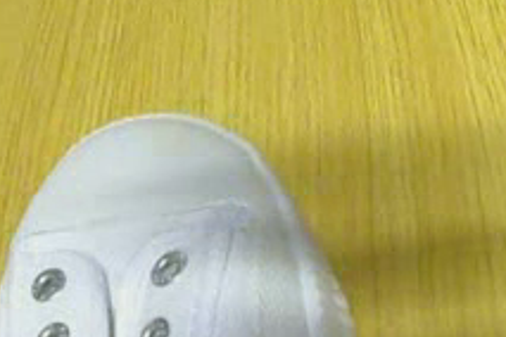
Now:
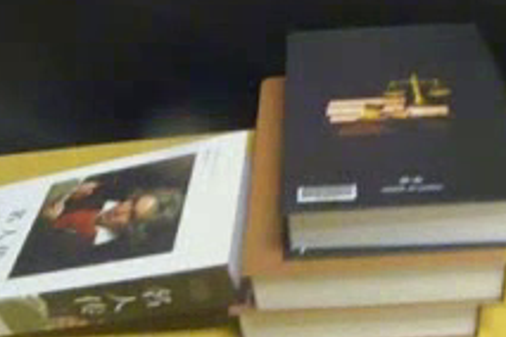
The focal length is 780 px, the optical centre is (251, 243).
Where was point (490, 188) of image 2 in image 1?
out of view
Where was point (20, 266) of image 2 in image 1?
out of view
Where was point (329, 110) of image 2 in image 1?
out of view
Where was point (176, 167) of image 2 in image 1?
out of view
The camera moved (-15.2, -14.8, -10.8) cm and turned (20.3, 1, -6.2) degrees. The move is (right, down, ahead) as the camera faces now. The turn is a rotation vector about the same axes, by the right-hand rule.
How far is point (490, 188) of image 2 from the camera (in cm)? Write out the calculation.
Match in image 1: out of view, so can't triangulate
Depth ≈ 45.0 cm
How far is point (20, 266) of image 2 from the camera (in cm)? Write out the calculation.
Match in image 1: out of view, so can't triangulate
Depth ≈ 55.6 cm
